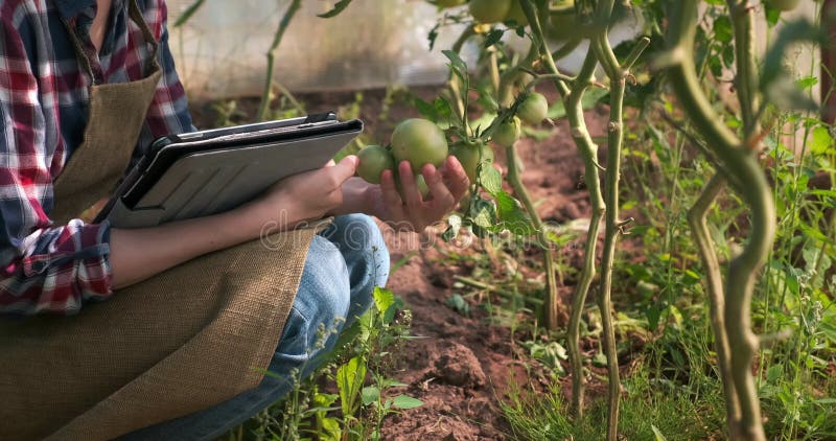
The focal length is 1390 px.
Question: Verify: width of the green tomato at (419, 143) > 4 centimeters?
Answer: Yes.

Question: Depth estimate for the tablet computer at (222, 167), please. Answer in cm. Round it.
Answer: Roughly 128 centimeters.

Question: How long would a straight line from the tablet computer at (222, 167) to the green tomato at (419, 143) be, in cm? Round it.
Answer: Just about 18 centimeters.

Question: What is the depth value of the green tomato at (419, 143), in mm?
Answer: 1263 millimeters from the camera.

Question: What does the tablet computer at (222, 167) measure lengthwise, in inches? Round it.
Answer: Estimated 10 inches.

